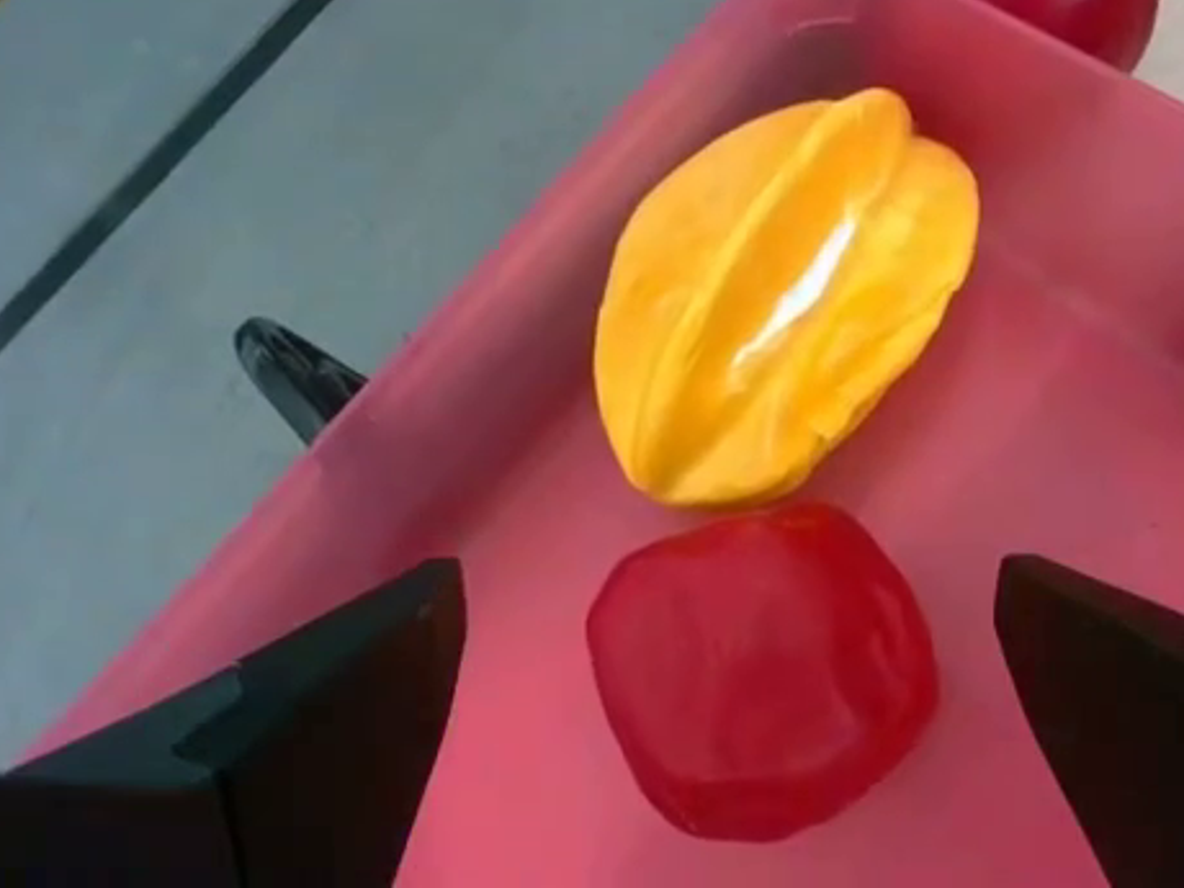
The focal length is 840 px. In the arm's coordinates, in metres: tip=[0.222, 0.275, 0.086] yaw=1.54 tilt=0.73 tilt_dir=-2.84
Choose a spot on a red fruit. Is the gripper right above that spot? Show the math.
Red fruit: at (763, 662)
Where the gripper would land: (788, 609)
Offset right in the picture ≈ -0.005 m
Offset up in the picture ≈ -0.008 m
Picture right, in the arm's axes = (cos(yaw), sin(yaw)) = (cos(1.54), sin(1.54)) = (0.031, 1.000)
Picture up, in the arm's axes = (-sin(yaw), cos(yaw)) = (-1.000, 0.031)
Move = offset right · picture right + offset up · picture up = -0.005 · (0.031, 1.000) + (-0.008) · (-1.000, 0.031) = (0.008, -0.005) m
Target = tip + move = (0.222, 0.275) + (0.008, -0.005) = (0.230, 0.270) m
Length of the move = √(0.008² + (-0.005)²) = 0.009 m
Lined up (within 0.02 m)? 0.009 < 0.02, so yes
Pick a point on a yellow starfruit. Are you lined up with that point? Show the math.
Yellow starfruit: at (786, 289)
Where the gripper would land: (788, 609)
Offset right in the picture ≈ 0.002 m
Offset up in the picture ≈ 0.063 m
Picture right, in the arm's axes = (cos(yaw), sin(yaw)) = (cos(1.54), sin(1.54)) = (0.031, 1.000)
Picture up, in the arm's axes = (-sin(yaw), cos(yaw)) = (-1.000, 0.031)
Move = offset right · picture right + offset up · picture up = 0.002 · (0.031, 1.000) + 0.063 · (-1.000, 0.031) = (-0.063, 0.004) m
Target = tip + move = (0.222, 0.275) + (-0.063, 0.004) = (0.159, 0.279) m
Length of the move = √((-0.063)² + 0.004²) = 0.063 m
Lined up (within 0.02 m)? 0.063 ≥ 0.02, so no
